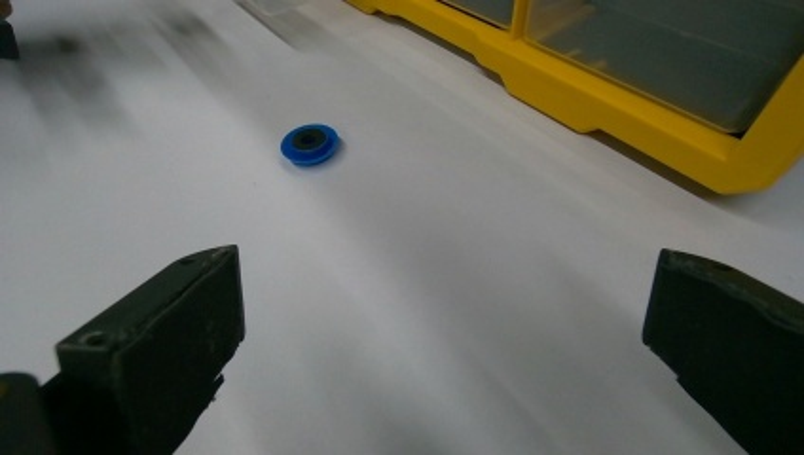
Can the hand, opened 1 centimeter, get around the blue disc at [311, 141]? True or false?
false
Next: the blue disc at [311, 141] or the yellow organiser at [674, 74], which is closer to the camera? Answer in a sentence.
Out of the blue disc at [311, 141] and the yellow organiser at [674, 74], closest to the camera is the yellow organiser.
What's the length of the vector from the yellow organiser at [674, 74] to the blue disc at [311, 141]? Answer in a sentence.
distance from the yellow organiser at [674, 74] to the blue disc at [311, 141] is roughly 169 millimeters
